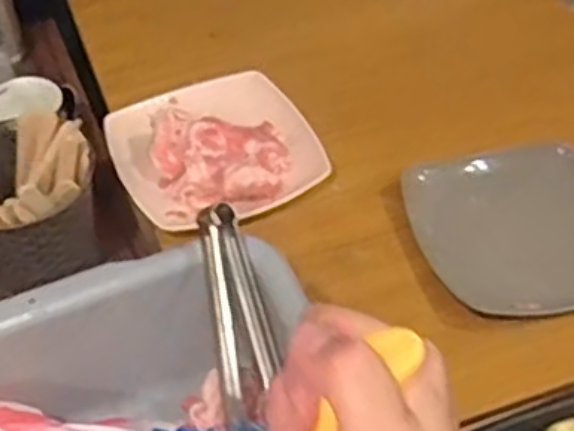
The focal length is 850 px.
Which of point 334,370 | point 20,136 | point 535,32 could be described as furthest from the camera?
point 535,32

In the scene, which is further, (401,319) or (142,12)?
(142,12)

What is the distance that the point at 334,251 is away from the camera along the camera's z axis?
857 millimetres

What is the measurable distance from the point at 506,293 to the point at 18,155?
0.475 meters

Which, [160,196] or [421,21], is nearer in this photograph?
[160,196]

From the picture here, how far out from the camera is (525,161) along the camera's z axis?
2.827ft

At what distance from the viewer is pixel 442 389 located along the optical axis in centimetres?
32.7

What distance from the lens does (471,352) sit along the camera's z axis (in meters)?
0.794

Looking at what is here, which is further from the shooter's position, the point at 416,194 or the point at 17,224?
the point at 416,194

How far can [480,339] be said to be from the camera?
79.1 centimetres

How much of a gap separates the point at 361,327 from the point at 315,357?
0.033m

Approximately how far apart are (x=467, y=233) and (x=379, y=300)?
0.359 feet

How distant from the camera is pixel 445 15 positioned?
1.101 metres

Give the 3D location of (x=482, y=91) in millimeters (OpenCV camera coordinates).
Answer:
(248, -158, 1090)

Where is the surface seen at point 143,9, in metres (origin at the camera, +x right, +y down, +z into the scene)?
(-0.190, -0.273, 1.110)

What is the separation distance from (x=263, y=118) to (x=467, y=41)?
321 millimetres

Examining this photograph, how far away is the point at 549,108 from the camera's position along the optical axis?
1067mm

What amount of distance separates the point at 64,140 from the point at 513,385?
1.511 ft

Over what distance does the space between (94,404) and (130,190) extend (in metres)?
0.239

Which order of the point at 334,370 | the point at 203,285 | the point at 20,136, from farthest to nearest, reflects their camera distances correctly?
the point at 20,136
the point at 203,285
the point at 334,370

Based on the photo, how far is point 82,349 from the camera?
667mm

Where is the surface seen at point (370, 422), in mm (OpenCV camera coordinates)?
(29, 73, 299)

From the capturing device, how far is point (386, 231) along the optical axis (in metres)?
0.843
